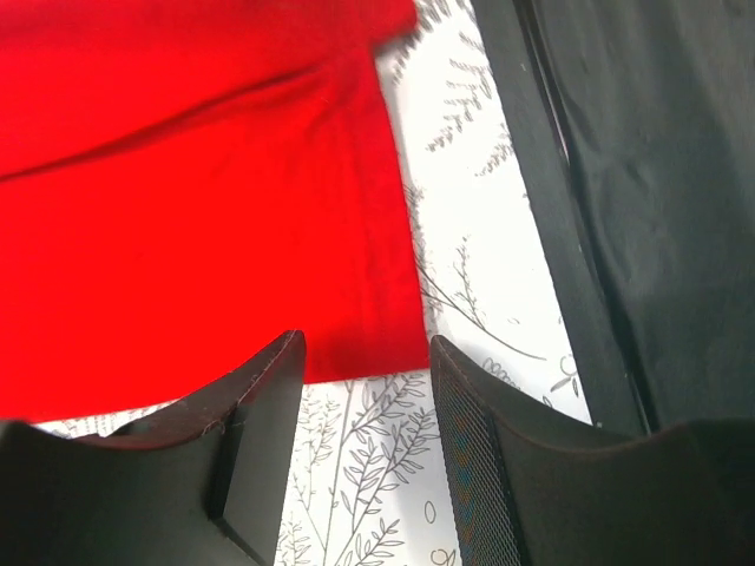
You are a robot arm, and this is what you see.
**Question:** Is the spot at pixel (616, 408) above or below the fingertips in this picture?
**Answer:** Below.

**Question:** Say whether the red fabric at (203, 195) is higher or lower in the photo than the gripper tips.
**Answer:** Higher.

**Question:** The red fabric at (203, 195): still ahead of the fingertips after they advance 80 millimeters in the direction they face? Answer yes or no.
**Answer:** No.

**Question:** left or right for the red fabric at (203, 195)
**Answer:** Left.

